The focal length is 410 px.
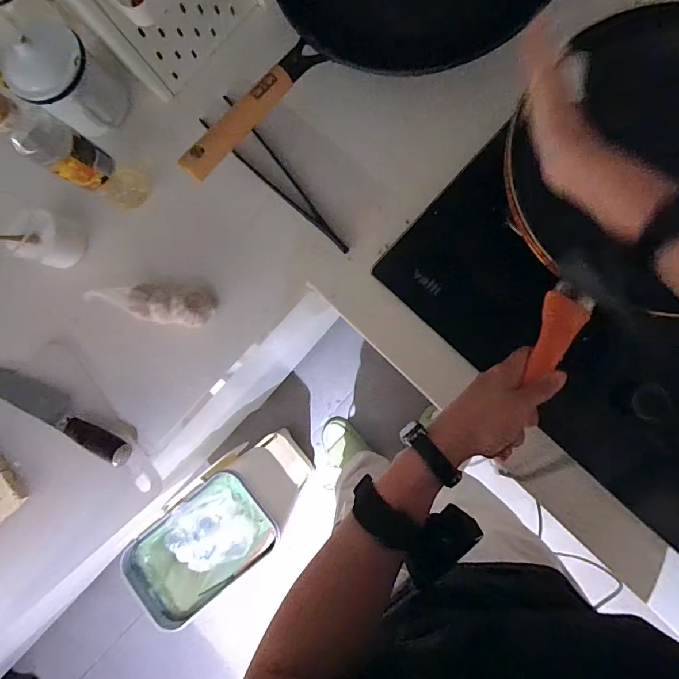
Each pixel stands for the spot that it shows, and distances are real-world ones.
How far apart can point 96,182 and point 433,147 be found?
43.6 centimetres

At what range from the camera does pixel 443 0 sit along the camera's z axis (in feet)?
1.79

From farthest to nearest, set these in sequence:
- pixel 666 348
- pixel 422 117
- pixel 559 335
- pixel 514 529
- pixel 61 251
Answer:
pixel 514 529
pixel 61 251
pixel 422 117
pixel 666 348
pixel 559 335

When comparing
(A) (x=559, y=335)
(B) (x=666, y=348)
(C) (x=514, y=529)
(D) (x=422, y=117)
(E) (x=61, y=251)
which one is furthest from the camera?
(C) (x=514, y=529)

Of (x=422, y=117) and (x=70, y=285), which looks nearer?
(x=422, y=117)

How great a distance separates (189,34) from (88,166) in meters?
0.24

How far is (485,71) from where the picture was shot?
1.633ft

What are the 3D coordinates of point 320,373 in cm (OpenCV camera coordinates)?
(-6.9, 11.7, 146.4)

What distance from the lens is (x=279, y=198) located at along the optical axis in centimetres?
54.4

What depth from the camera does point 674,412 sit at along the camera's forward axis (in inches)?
18.95

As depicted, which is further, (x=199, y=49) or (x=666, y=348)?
(x=199, y=49)

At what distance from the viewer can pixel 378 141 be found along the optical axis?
0.54 meters

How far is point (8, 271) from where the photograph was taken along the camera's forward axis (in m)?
0.85

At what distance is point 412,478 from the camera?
1.113 feet

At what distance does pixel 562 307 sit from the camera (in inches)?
15.16

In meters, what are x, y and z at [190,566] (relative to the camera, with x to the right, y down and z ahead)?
(-0.361, 0.546, 1.024)

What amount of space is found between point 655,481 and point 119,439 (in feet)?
2.20

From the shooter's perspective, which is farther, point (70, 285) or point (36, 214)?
point (70, 285)

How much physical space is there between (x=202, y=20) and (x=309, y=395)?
113.8 centimetres

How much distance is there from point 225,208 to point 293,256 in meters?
0.12

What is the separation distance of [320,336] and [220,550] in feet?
2.26

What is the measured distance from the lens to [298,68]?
17.95 inches

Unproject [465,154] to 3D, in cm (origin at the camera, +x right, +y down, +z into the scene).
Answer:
(16.2, -24.1, 52.2)
